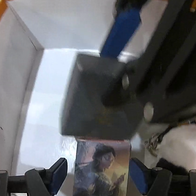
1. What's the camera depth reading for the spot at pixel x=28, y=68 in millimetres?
227 mm
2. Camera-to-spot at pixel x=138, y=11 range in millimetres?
142 mm
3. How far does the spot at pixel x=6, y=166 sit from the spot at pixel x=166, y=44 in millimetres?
207 mm
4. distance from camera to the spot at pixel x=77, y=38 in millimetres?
240 mm
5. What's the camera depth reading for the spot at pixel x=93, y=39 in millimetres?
241 mm
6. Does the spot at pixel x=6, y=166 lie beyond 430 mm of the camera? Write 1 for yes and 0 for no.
0
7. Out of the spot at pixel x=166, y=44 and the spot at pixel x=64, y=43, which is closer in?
The spot at pixel x=166, y=44
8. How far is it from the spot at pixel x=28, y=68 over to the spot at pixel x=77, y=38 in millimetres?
81 mm
